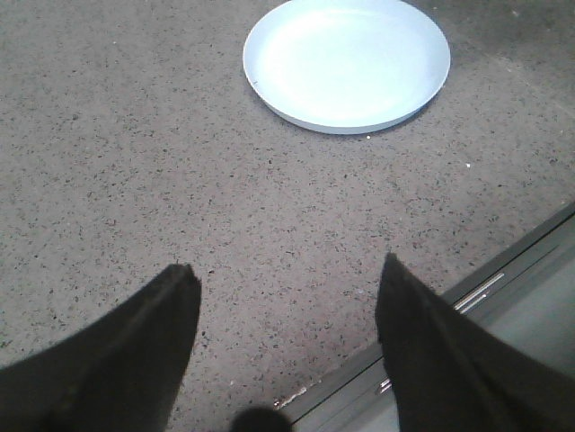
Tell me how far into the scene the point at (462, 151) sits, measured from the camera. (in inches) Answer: Depth: 13.9 inches.
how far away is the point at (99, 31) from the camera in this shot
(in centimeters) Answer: 46.2 centimeters, roughly.
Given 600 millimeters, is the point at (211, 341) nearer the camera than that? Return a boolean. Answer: true
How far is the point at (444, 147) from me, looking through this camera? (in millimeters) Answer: Roughly 356 millimeters.
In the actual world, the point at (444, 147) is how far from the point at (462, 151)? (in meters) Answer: Roughly 0.014 meters in a straight line.
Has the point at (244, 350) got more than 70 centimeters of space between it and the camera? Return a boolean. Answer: false
